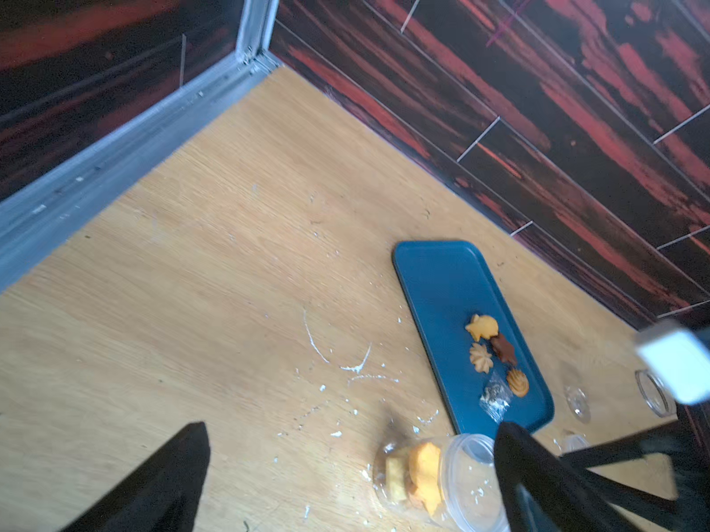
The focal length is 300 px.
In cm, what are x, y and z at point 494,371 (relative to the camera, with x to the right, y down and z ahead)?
(20.8, 14.9, 45.5)

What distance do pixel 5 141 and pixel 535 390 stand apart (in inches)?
28.36

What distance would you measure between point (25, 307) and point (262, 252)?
21.0 cm

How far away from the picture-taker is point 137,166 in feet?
1.136

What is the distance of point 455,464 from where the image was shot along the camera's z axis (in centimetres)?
23.3

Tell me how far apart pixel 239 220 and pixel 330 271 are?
0.133 metres

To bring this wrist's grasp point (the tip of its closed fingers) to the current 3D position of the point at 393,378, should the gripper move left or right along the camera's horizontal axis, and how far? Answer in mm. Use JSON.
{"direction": "right", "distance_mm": 51}

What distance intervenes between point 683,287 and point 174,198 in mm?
1055

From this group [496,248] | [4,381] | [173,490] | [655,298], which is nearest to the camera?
[173,490]

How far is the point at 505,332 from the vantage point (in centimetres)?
52.3

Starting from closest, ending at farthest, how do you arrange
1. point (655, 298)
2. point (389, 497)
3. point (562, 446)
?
point (389, 497), point (562, 446), point (655, 298)

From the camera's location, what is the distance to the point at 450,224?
605 mm

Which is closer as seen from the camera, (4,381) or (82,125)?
(4,381)

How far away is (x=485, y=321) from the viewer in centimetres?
48.5

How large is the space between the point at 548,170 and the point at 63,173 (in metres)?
0.769

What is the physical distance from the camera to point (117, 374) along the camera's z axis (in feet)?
0.811

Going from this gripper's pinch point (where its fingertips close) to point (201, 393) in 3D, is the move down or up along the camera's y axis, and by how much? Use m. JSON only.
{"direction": "down", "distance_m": 0.059}

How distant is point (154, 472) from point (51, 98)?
386 millimetres

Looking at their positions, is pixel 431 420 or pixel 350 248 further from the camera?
pixel 350 248

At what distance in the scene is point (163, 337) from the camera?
0.276 metres

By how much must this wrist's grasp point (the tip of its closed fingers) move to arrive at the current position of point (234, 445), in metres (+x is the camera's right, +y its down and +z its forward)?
(-0.107, 0.101, 0.170)

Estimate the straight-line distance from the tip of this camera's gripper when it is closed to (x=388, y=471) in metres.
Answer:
0.245

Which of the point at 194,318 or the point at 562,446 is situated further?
the point at 562,446

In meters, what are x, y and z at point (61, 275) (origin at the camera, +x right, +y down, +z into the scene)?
(-0.264, 0.008, 0.259)

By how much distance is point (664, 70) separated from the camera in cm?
46.9

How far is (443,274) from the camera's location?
0.518 metres

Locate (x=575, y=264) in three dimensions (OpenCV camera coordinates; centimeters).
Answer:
(53.8, -0.3, 74.9)
